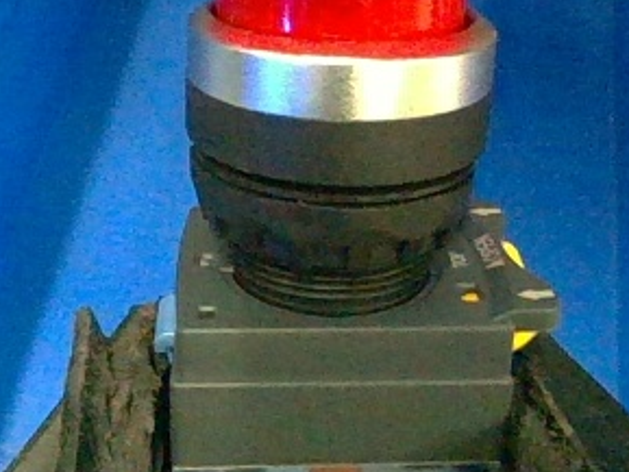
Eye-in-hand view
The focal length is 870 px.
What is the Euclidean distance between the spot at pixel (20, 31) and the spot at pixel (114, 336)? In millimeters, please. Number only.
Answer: 253
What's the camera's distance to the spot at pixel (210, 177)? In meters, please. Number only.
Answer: 0.082
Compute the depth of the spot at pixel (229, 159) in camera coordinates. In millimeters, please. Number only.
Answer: 78
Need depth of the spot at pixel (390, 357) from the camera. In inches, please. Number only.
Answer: 3.3
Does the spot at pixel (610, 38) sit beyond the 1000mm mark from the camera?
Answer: no
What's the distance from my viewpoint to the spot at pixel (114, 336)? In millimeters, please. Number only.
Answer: 87
